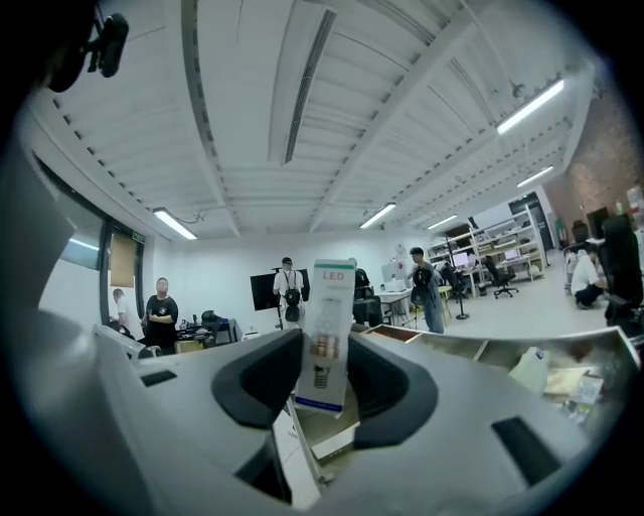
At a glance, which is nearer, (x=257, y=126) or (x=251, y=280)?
(x=257, y=126)

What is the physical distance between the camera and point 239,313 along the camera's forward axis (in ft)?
10.001

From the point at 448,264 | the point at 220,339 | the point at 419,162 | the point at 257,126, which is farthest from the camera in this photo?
the point at 448,264

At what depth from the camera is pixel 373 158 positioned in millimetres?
1968

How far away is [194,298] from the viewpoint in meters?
2.785

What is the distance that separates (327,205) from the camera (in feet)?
9.258

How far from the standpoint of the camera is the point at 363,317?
6.959ft

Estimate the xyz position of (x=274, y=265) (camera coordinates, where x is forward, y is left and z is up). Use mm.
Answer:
(3533, 1185, -261)

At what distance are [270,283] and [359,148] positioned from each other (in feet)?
9.528

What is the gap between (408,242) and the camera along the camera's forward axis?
481.5 cm

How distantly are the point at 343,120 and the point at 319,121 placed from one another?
26.9cm

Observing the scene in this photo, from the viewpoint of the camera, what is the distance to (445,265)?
345.7cm

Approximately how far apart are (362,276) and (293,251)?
6.025 ft

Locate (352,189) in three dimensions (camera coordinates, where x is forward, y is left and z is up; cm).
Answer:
(272.9, -56.7, 124.5)

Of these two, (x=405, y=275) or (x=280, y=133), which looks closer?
(x=280, y=133)

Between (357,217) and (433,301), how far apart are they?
9.221 ft

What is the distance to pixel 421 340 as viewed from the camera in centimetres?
40.4

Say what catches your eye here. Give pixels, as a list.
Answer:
- LED box (324, 332)
